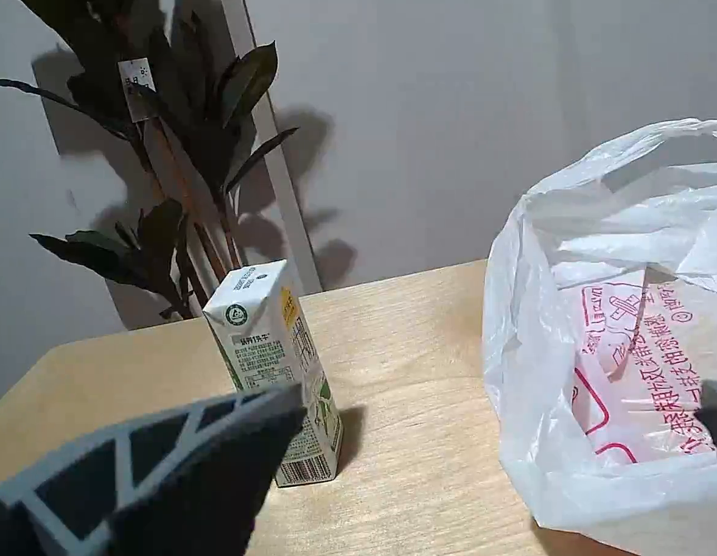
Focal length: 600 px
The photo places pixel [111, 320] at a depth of one hundred eighty-seven centimetres.
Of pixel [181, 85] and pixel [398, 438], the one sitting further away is pixel [181, 85].
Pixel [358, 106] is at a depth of one hundred sixty-two centimetres.
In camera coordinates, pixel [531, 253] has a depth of thirty-five centimetres.
